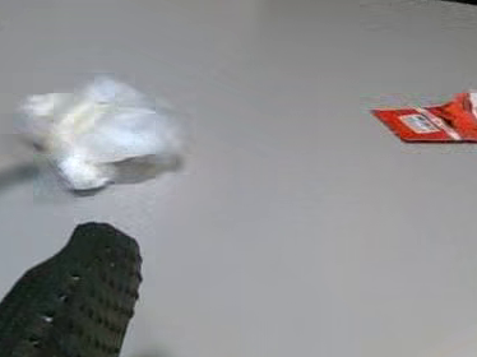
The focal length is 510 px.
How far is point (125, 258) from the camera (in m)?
0.090
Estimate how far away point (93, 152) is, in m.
0.226
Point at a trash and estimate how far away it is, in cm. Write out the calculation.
Location: (97, 129)
Endpoints: (87, 85), (113, 180)
Size in the image = √((113 - 87)² + (180 - 85)²) = 98 px
Physical size ≈ 4.8 cm
Depth = focal length × physical size / size in the image = 510 × 4.8 / 98 = 25.0 cm
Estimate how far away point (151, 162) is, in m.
0.249
